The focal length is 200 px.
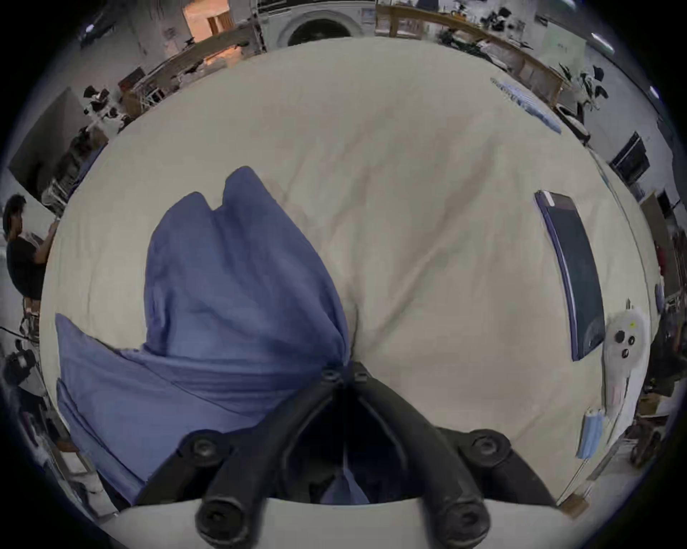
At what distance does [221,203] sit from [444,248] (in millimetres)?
175

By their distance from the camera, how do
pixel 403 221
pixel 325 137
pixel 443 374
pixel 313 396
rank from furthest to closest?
pixel 325 137
pixel 403 221
pixel 443 374
pixel 313 396

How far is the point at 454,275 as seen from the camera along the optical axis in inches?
4.59

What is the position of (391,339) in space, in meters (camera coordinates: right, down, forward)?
(0.027, 0.036, 0.109)

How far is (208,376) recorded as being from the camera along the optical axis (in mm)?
101

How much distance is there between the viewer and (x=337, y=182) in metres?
0.141

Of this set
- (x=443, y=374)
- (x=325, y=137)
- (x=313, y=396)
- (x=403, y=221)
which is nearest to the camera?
(x=313, y=396)

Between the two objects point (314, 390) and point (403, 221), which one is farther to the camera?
point (403, 221)

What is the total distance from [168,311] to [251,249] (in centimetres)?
7.7

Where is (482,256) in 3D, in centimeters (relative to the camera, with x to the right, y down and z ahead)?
(9.6, -1.3, 11.9)

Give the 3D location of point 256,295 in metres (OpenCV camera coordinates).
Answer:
(-0.049, 0.012, 0.109)

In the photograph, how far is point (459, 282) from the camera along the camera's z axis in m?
0.115

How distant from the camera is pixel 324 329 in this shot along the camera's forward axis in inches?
4.11

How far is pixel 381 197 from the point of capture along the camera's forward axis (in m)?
0.135

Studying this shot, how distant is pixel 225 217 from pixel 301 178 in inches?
2.54

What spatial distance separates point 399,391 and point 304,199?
14.0 cm

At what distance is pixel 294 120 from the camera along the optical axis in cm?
17.2

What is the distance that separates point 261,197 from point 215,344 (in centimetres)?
9.8

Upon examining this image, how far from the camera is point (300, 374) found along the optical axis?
0.102 metres

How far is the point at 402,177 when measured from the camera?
140mm

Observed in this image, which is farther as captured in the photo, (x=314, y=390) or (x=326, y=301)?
(x=326, y=301)

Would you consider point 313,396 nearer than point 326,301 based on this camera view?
Yes

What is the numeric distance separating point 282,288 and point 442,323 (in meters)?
0.094
